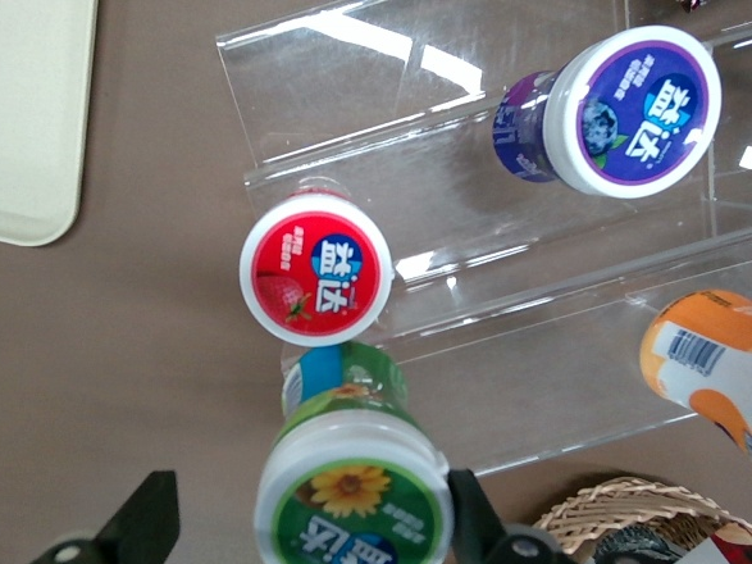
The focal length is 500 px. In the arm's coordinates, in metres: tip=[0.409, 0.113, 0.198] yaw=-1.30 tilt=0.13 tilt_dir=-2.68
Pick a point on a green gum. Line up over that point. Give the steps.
Green gum: at (352, 519)
Going straight down, the gripper lands at: (316, 477)
Gap right in the image ~ 0.011 m
Gap up in the image ~ 0.003 m
Image right, in the arm's axes = (cos(yaw), sin(yaw)) = (cos(-1.30), sin(-1.30)) = (0.267, -0.964)
Image up, in the arm's axes = (-sin(yaw), cos(yaw)) = (0.964, 0.267)
Move = gap right * image right + gap up * image up = 0.011 * (0.267, -0.964) + 0.003 * (0.964, 0.267) = (0.006, -0.010) m
New position = tip + move = (0.409, 0.113) + (0.006, -0.010) = (0.415, 0.103) m
Distance to move = sqrt(0.006**2 + (-0.010)**2) = 0.012 m
Already lined up (within 0.02 m)? 0.012 < 0.02, so yes
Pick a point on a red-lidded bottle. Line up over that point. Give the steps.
Red-lidded bottle: at (315, 269)
Going straight down, the gripper lands at: (316, 477)
Gap right in the image ~ 0.001 m
Gap up in the image ~ 0.060 m
Image right, in the arm's axes = (cos(yaw), sin(yaw)) = (cos(-1.30), sin(-1.30)) = (0.267, -0.964)
Image up, in the arm's axes = (-sin(yaw), cos(yaw)) = (0.964, 0.267)
Move = gap right * image right + gap up * image up = 0.001 * (0.267, -0.964) + 0.060 * (0.964, 0.267) = (0.058, 0.015) m
New position = tip + move = (0.409, 0.113) + (0.058, 0.015) = (0.467, 0.128) m
Distance to move = sqrt(0.058**2 + 0.015**2) = 0.060 m
Already lined up (within 0.02 m)? 0.060 >= 0.02, so no
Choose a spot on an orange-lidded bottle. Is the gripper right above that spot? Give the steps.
Orange-lidded bottle: at (702, 367)
Going straight down, the gripper lands at: (316, 477)
Gap right in the image ~ 0.139 m
Gap up in the image ~ 0.023 m
Image right, in the arm's axes = (cos(yaw), sin(yaw)) = (cos(-1.30), sin(-1.30)) = (0.267, -0.964)
Image up, in the arm's axes = (-sin(yaw), cos(yaw)) = (0.964, 0.267)
Move = gap right * image right + gap up * image up = 0.139 * (0.267, -0.964) + 0.023 * (0.964, 0.267) = (0.059, -0.128) m
New position = tip + move = (0.409, 0.113) + (0.059, -0.128) = (0.468, -0.015) m
Distance to move = sqrt(0.059**2 + (-0.128)**2) = 0.141 m
Lined up (within 0.02 m)? 0.141 >= 0.02, so no
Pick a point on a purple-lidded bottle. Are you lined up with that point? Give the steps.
Purple-lidded bottle: at (629, 110)
Going straight down, the gripper lands at: (316, 477)
Gap right in the image ~ 0.107 m
Gap up in the image ~ 0.112 m
Image right, in the arm's axes = (cos(yaw), sin(yaw)) = (cos(-1.30), sin(-1.30)) = (0.267, -0.964)
Image up, in the arm's axes = (-sin(yaw), cos(yaw)) = (0.964, 0.267)
Move = gap right * image right + gap up * image up = 0.107 * (0.267, -0.964) + 0.112 * (0.964, 0.267) = (0.137, -0.073) m
New position = tip + move = (0.409, 0.113) + (0.137, -0.073) = (0.546, 0.040) m
Distance to move = sqrt(0.137**2 + (-0.073)**2) = 0.155 m
Lined up (within 0.02 m)? 0.155 >= 0.02, so no
